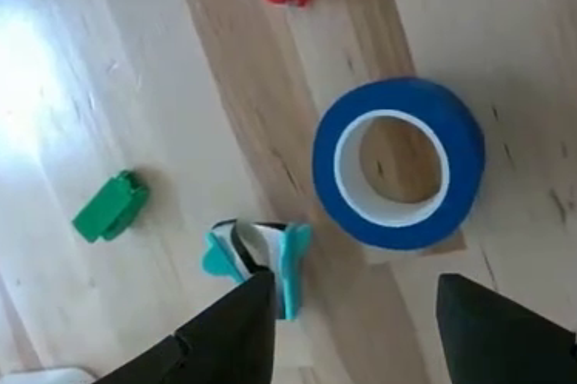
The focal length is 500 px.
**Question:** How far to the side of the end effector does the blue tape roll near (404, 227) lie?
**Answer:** 2.3 cm to the right.

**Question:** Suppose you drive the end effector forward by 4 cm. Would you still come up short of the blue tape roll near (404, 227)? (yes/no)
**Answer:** Yes.

